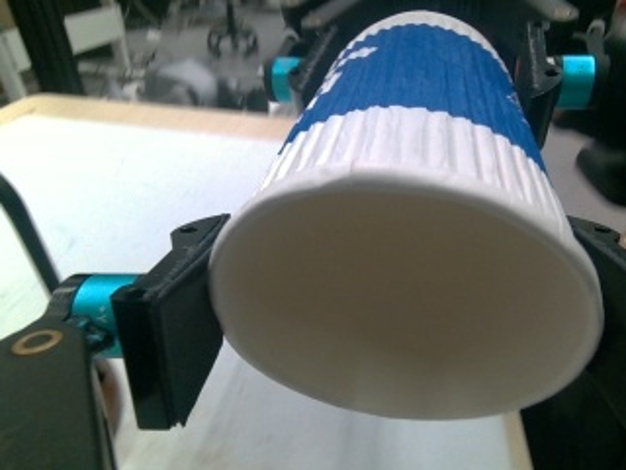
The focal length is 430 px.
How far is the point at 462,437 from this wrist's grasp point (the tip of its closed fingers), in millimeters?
150

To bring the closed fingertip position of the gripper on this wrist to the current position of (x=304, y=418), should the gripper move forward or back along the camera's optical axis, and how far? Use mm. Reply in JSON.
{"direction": "forward", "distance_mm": 109}

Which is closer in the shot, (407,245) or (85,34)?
(407,245)

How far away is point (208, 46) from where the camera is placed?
9.939 ft

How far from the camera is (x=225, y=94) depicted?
1.846 m

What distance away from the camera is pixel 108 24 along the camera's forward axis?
231.3cm

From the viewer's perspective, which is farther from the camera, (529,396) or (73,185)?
(73,185)

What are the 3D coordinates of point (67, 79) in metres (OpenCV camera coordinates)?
(-0.671, -0.427, 1.222)

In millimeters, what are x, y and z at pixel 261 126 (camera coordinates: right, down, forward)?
(-62, -132, 525)

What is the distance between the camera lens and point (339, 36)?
162mm

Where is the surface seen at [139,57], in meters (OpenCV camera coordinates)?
(-1.045, -1.077, 2.670)

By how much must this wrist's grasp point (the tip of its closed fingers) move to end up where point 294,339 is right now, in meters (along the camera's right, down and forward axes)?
(-0.023, 0.014, -0.023)

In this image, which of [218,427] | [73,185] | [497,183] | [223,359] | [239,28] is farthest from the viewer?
[239,28]

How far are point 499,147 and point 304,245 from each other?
3.7 cm

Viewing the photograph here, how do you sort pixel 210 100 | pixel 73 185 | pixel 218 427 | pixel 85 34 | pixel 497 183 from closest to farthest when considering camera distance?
pixel 497 183, pixel 218 427, pixel 73 185, pixel 210 100, pixel 85 34

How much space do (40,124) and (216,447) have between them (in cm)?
46.1

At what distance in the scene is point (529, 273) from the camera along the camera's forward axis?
67 mm

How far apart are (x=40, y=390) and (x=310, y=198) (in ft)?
0.143

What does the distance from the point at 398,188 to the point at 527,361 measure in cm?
4.5

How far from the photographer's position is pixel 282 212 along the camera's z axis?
70mm

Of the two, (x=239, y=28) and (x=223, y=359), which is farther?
(x=239, y=28)

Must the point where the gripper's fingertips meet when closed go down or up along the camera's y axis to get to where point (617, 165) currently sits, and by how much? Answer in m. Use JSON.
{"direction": "up", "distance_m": 0.058}

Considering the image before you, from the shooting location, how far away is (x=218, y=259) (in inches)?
3.12

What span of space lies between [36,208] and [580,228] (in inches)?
16.00

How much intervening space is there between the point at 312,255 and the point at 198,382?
0.035 m

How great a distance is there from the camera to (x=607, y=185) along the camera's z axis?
30.5 centimetres

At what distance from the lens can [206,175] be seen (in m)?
0.426
